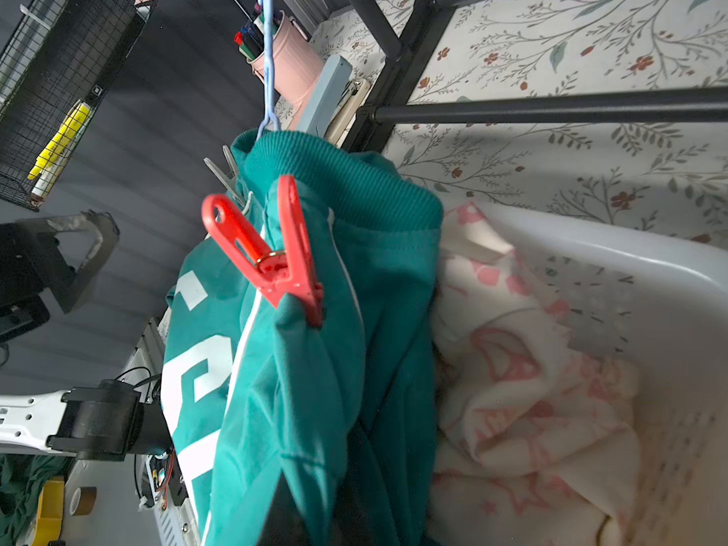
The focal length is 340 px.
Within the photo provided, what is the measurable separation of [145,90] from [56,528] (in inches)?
31.20

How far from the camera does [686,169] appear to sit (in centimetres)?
25.1

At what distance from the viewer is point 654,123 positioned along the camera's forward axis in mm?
272

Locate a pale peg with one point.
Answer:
[228, 183]

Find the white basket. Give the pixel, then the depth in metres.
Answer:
[635, 265], 0.162 metres

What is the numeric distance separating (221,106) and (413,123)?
19.00 inches

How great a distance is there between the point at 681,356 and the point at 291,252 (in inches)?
6.93

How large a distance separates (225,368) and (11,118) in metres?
0.61

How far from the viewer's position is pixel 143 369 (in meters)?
0.62

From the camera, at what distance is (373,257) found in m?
0.14

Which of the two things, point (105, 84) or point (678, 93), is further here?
point (105, 84)

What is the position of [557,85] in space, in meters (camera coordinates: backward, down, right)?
(-0.328, -0.158, 0.172)

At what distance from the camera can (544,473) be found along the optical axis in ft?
0.52

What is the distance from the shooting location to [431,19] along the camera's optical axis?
0.44 m

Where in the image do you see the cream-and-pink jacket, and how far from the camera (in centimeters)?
(531, 390), 14.9 centimeters

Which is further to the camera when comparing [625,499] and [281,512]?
[625,499]

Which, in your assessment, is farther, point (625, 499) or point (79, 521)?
point (79, 521)

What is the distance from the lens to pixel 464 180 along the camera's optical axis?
0.35 m

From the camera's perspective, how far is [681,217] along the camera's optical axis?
0.24 metres

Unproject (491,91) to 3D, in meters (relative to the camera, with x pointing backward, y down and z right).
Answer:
(-0.369, -0.176, 0.129)
